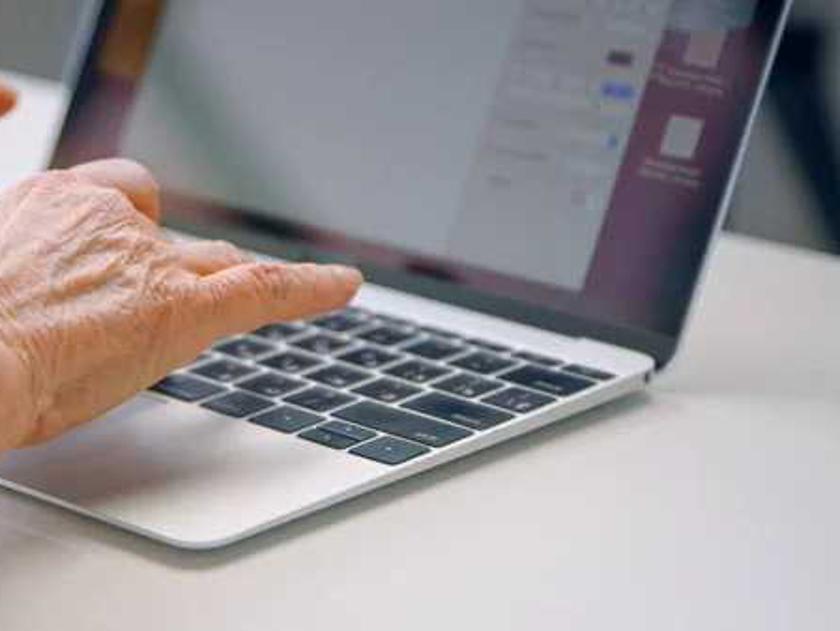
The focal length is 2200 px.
[request] Quick one: depth of the laptop keyboard near (322, 371) in centimeters? Roughly is fine.
[reply] 66
